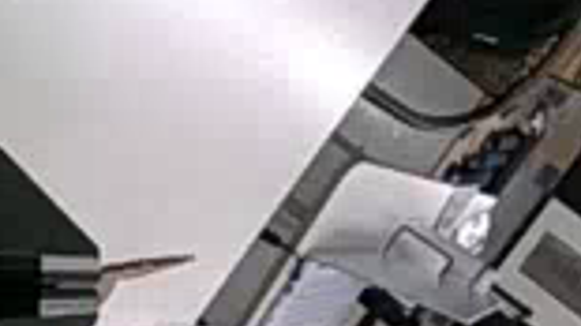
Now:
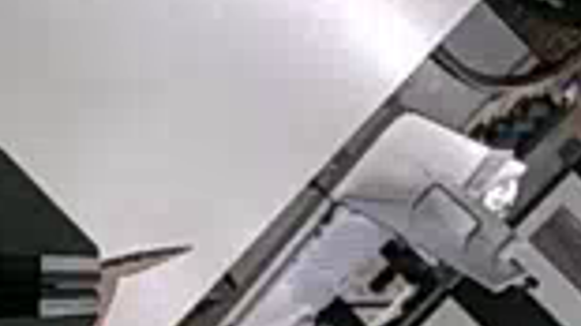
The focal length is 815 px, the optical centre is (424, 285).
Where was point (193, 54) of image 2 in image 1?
[110, 136]
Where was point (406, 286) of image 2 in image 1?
out of view
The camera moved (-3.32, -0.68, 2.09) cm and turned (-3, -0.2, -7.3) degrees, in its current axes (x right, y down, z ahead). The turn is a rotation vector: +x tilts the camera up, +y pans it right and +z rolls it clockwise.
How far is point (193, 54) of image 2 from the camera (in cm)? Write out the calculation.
Match in image 1: (110, 136)
Lens distortion: small
With the camera's turn undone = (110, 136) rotated by (3, 0.2, 7.3) degrees = (134, 53)
Parallax in x = 134 - 193 = -59 px
Pixels from centre = 134 - 424 = -290 px
Depth = (focal length * move right - pixels from centre * move ahead) / parallax = (815 * (-3.32) - (-290) * 2.09) / (-59) = (-2705.8 - (-606.1)) / (-59) = -2099.7 / (-59) = 35.6 cm
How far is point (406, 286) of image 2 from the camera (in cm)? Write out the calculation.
Match in image 1: out of view, so can't triangulate
Depth by eye ~ 141.9 cm
